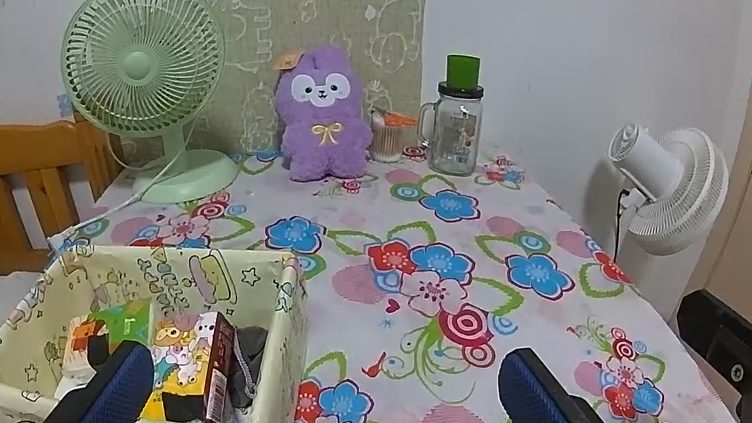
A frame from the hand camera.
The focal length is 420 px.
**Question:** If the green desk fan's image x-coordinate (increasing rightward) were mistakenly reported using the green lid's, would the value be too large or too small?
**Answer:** too large

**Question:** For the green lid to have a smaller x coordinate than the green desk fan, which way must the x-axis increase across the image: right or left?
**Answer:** left

